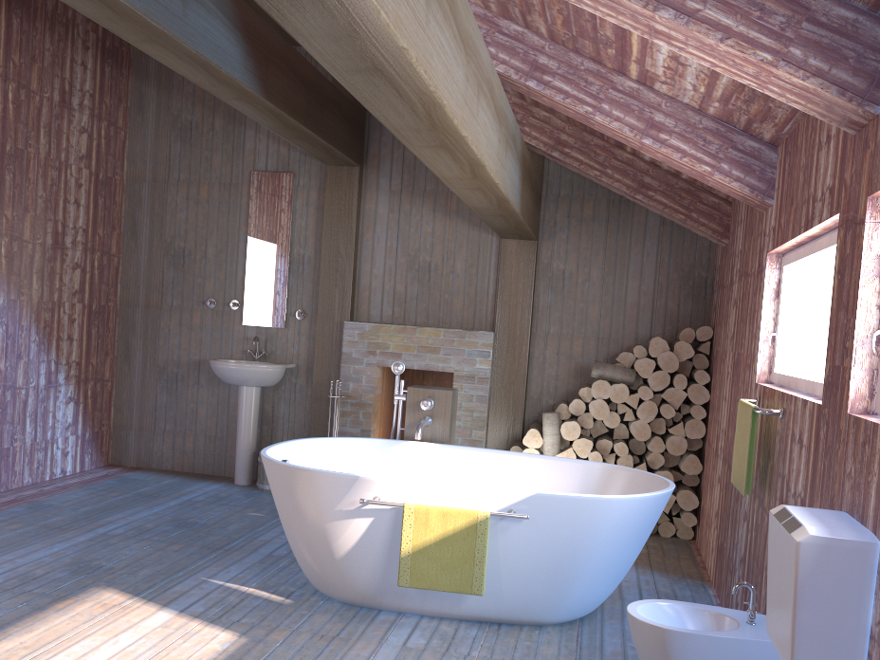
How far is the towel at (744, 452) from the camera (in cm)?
342.6
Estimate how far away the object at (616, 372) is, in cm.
571.7
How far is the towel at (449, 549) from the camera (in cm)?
355.6
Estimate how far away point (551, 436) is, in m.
5.686
